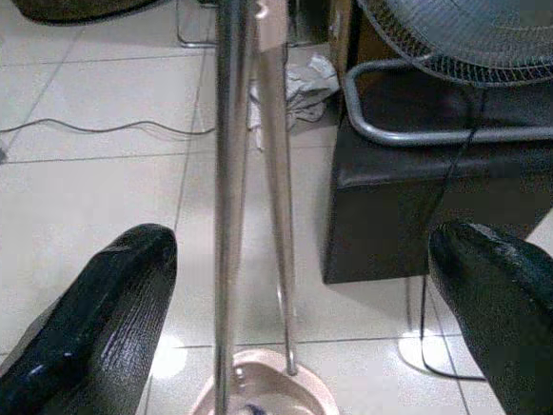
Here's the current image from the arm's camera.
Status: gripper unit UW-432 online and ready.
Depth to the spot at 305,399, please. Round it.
Somewhere near 26 in.
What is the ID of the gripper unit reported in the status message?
It is UW-432.
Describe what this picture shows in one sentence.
Two dark gripper fingers frame a view of a pale tiled floor with upright metal poles, a pinkish container at the bottom, a crumpled cloth, cables, and a wire-caged fan near a black box-shaped seat.
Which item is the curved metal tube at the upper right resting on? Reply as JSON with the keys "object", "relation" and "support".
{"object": "curved metal tube", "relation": "on", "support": "black box-shaped seat"}
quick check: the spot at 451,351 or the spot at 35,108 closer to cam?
The closer one is the spot at 451,351.
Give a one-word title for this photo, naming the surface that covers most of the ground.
Tiles
